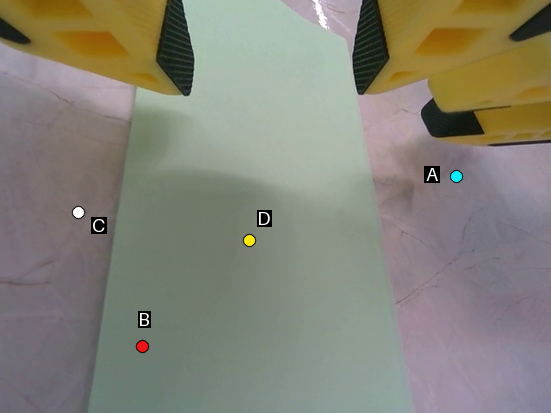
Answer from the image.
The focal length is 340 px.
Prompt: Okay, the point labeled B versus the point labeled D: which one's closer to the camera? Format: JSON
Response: {"result": "point labeled B"}

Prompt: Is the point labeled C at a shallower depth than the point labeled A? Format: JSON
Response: {"result": true}

